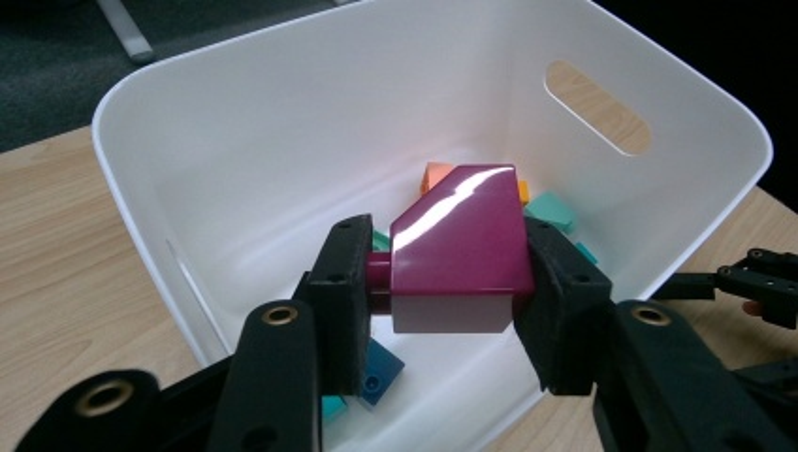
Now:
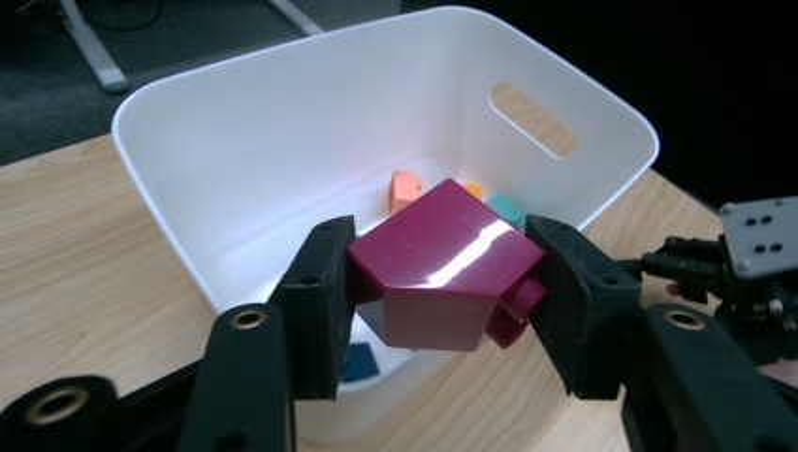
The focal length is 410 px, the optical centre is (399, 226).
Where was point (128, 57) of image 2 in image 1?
[154, 26]
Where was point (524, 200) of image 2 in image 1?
[578, 201]
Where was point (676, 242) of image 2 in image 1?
[763, 255]
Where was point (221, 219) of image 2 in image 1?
[234, 219]
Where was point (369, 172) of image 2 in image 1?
[401, 162]
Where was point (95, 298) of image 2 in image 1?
[100, 302]
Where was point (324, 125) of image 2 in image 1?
[352, 111]
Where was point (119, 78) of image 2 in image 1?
[145, 48]
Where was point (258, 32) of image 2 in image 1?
out of view
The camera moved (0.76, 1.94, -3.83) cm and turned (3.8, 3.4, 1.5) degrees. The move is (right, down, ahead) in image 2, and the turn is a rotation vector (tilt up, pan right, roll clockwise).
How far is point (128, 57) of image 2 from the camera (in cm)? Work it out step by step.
In image 1: (154, 26)
Lens distortion: small
Without the rotation = (154, 26) rotated by (-3.8, -3.4, -1.5) degrees = (123, 59)
Disparity in x = 123 - 128 = -5 px, too small to triangulate
Depth ≈ 141.6 cm
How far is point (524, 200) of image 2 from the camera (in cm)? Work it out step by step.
In image 1: (578, 201)
Lens distortion: small
Without the rotation = (578, 201) rotated by (-3.8, -3.4, -1.5) degrees = (549, 224)
Disparity in x = 549 - 524 = 25 px
Pixels from centre = 549 - 399 = 150 px
Depth = (focal length × move right - pixels from centre × move ahead) / disparity = (410 × 0.76 - 150 × (-3.83)) / 25 = (311.6 - (-574.5)) / 25 = 886.1 / 25 = 35.4 cm
